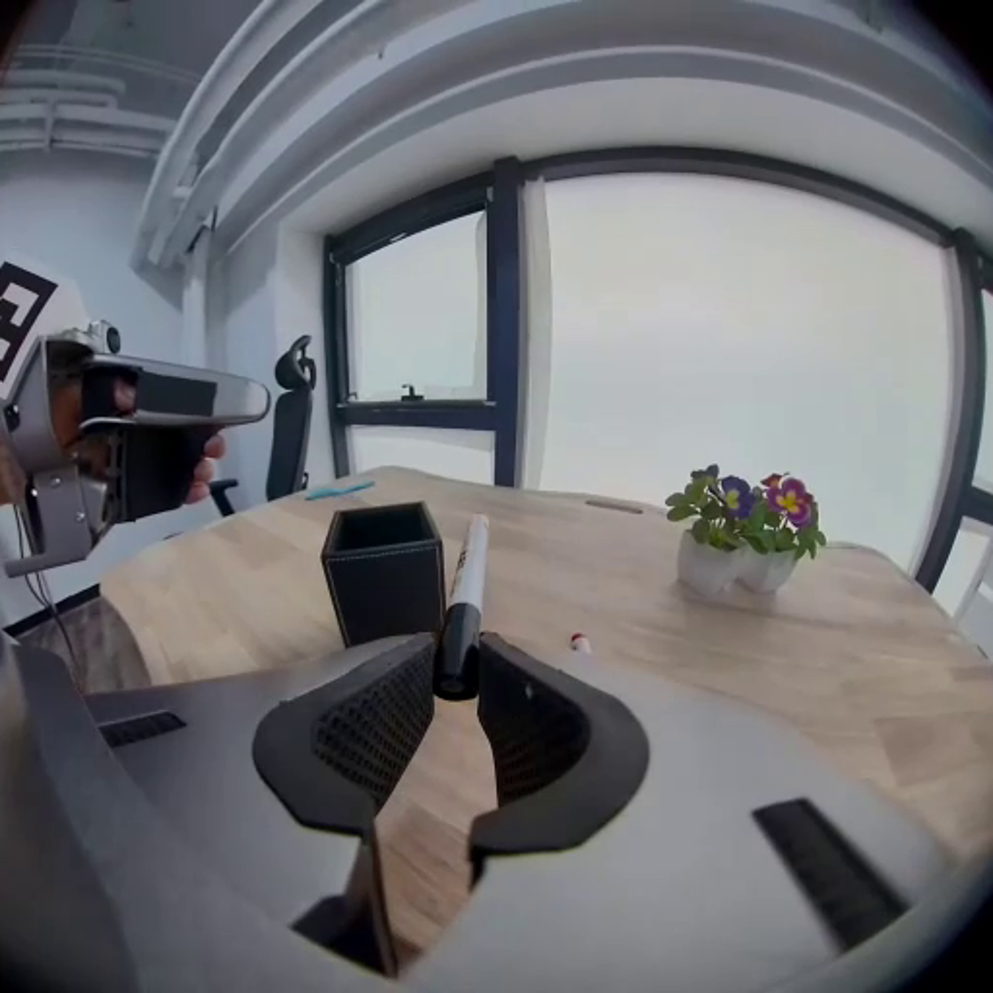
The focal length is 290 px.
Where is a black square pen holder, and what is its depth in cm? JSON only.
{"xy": [379, 553], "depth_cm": 19.6}
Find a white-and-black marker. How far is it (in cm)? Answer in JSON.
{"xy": [462, 629], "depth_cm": 11.1}
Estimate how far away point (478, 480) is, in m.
1.121
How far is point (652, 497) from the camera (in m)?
0.827
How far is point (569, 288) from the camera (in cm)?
77.1
